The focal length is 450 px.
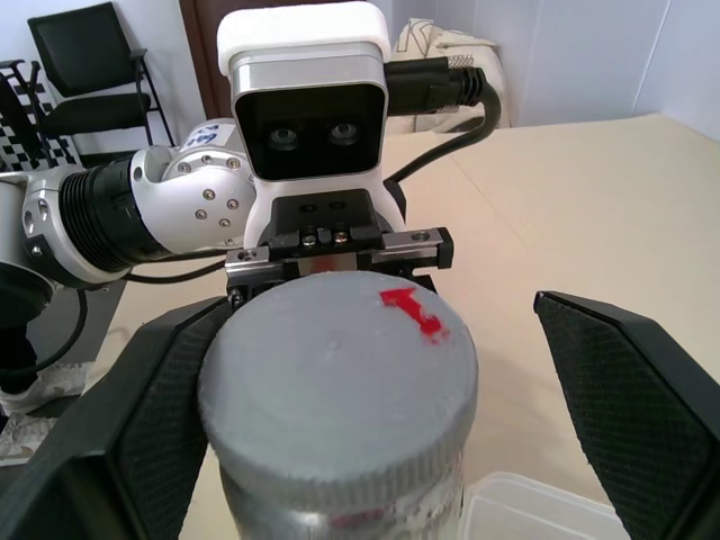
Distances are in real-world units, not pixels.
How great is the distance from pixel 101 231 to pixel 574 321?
0.216 meters

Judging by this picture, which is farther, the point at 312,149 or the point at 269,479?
the point at 312,149

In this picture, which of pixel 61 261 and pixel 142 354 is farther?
pixel 61 261

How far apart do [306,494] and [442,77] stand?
119 millimetres

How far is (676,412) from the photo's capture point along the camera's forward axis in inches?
2.39

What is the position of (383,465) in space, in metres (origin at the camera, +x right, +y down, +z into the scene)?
(0.004, 0.027, 0.060)

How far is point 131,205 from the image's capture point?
215 millimetres

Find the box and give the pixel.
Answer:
[541,509]

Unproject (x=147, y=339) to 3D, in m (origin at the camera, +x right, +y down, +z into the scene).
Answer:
(-0.033, 0.012, 0.072)

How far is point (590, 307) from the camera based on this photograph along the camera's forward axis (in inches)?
3.31

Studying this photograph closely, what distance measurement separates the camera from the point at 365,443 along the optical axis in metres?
0.062

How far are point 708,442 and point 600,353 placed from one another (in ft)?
0.077

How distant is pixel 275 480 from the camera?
0.062 metres

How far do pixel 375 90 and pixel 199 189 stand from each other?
0.122m

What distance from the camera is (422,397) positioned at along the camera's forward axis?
0.068m

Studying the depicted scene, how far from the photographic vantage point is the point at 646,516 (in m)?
0.067

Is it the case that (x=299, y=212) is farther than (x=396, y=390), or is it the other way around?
(x=299, y=212)

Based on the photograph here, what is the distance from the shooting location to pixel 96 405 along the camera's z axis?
6.0cm
